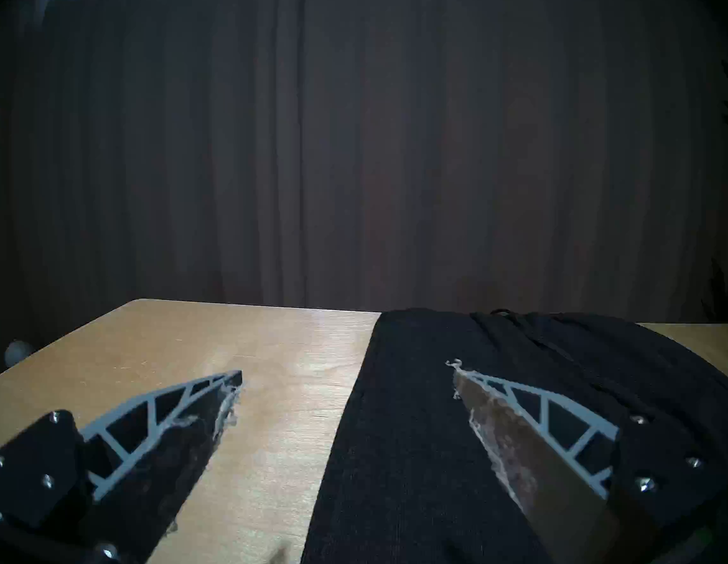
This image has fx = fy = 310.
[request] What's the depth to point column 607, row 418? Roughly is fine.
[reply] 230 mm
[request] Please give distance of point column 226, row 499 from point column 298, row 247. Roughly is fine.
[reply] 983 mm
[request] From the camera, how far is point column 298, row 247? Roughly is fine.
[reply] 1111 mm
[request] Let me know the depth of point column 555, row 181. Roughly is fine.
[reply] 967 mm
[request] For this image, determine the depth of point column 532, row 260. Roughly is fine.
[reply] 1060 mm
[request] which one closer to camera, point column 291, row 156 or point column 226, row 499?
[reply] point column 226, row 499
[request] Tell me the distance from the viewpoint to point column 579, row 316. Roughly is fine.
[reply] 434 mm
